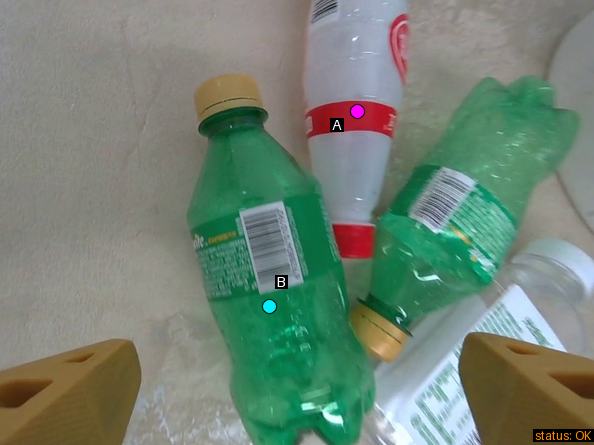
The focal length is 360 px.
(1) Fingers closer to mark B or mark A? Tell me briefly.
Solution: Mark B is nearest.
